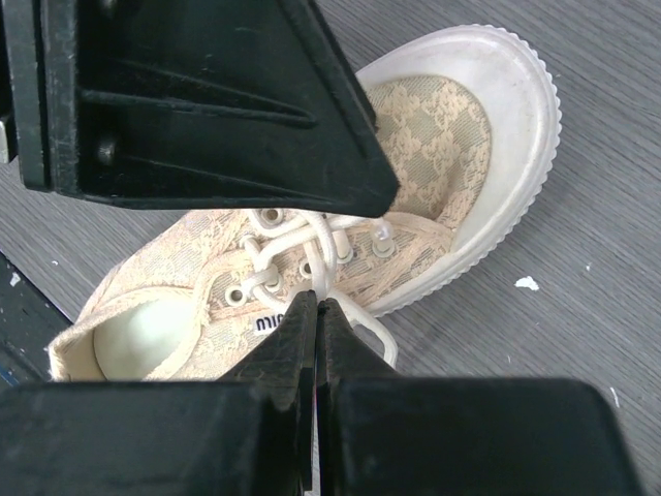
Can you tell how far the spot at pixel (212, 21) is from the camera in centimeters?

8.8 centimeters

Please tell me the depth of the spot at pixel (75, 237) as seen from the camera. (in centimeters)

27.1 centimeters

Is it the spot at pixel (19, 151) or the spot at pixel (610, 208) that's farther from the camera?

The spot at pixel (610, 208)

Calculate the distance from the spot at pixel (19, 151) to the spot at pixel (212, 21). (in centimeters)

4.5 centimeters

How far from the camera would you say the spot at pixel (216, 73) is in centimeters?

9.5 centimeters

Who's farther from the camera here, the spot at pixel (441, 239) or the spot at pixel (421, 340)?

The spot at pixel (421, 340)

If you measured straight from the spot at pixel (421, 340) to the spot at pixel (610, 208) with a ruler, what would you get in centimeters?

10.6 centimeters

